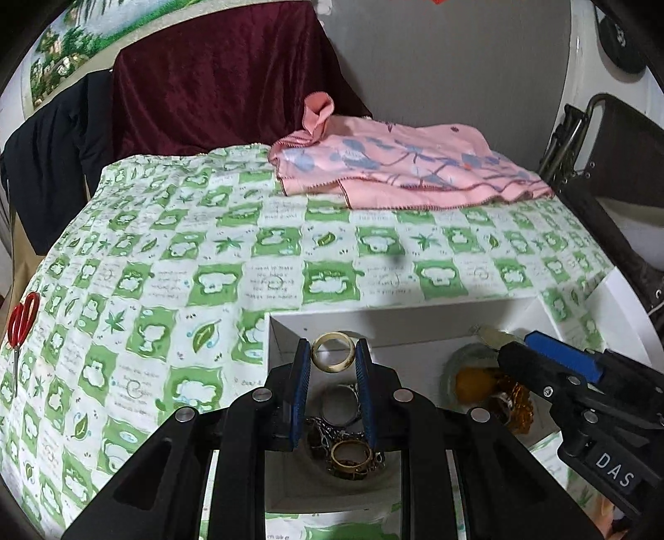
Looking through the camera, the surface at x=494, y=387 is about 128 millimetres away.
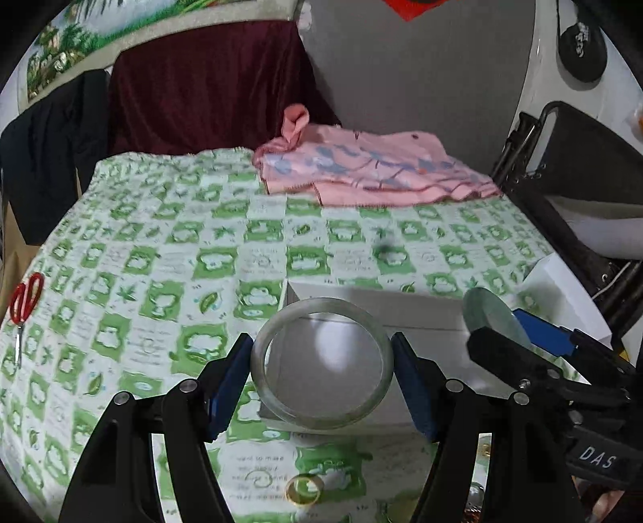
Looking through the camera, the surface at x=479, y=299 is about 127 millimetres away.
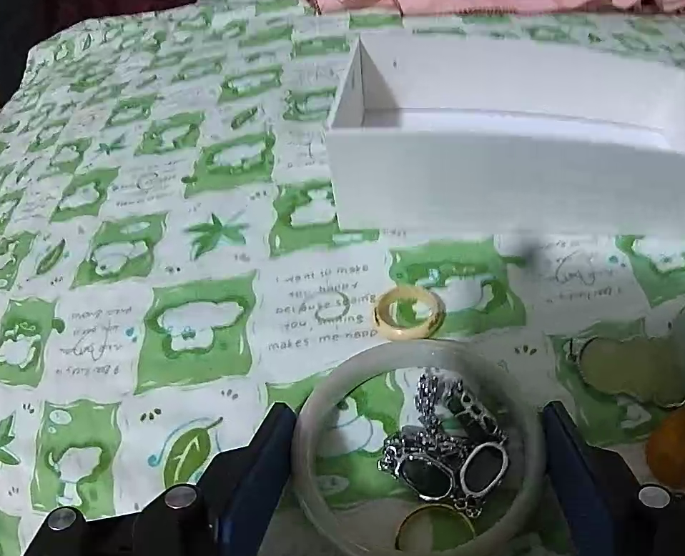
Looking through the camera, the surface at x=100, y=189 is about 218 millimetres away.
